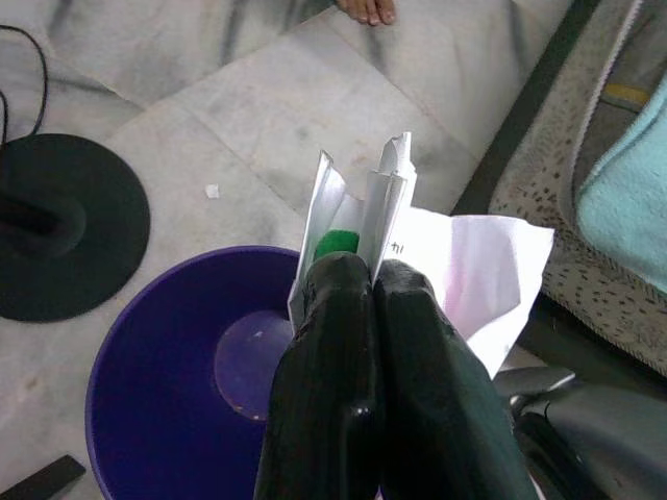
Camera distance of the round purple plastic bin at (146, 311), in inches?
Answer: The round purple plastic bin at (146, 311) sits about 15.4 inches away.
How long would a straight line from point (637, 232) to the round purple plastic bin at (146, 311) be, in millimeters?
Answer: Around 416 millimeters, point to point.
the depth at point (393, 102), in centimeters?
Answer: The depth is 75.9 centimeters.
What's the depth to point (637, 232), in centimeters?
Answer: Looks like 31.9 centimeters.
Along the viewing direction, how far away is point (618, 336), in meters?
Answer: It's roughly 0.477 meters from the lens.
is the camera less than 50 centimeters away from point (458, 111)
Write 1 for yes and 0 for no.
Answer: 0
